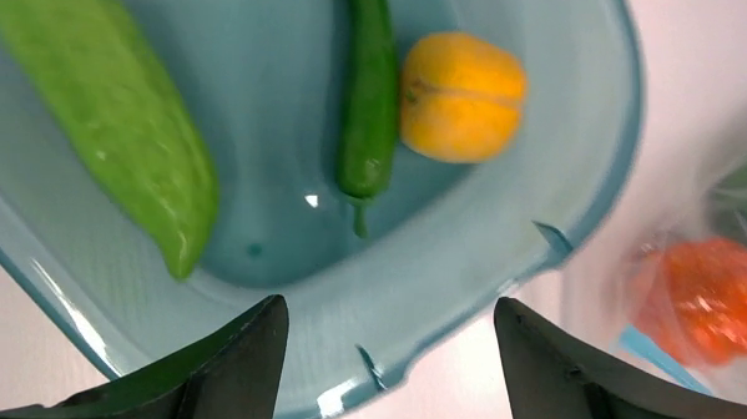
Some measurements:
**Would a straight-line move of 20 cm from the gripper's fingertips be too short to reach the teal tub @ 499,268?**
no

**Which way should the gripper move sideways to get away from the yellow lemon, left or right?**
left

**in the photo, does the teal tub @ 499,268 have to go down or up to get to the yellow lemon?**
up

